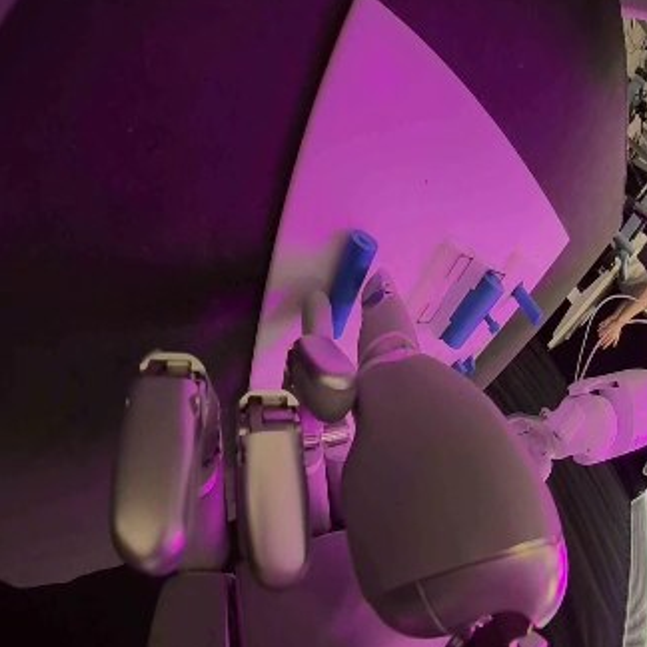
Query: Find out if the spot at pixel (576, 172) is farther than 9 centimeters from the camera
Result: yes
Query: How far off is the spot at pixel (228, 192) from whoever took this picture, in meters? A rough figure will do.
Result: I'd estimate 0.09 meters.
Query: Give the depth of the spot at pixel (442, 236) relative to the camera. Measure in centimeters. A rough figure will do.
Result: Maybe 16 centimeters.
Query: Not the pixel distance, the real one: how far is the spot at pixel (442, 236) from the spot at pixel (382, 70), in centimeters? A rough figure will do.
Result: 10 centimeters or so.
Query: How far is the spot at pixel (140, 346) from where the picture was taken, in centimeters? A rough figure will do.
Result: Approximately 11 centimeters.
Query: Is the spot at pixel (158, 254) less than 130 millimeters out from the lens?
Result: yes
